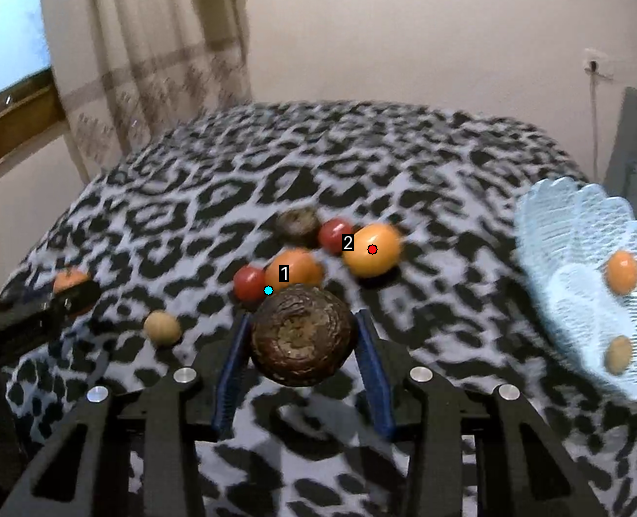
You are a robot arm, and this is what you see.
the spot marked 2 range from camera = 0.209 m.
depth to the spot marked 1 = 0.207 m.
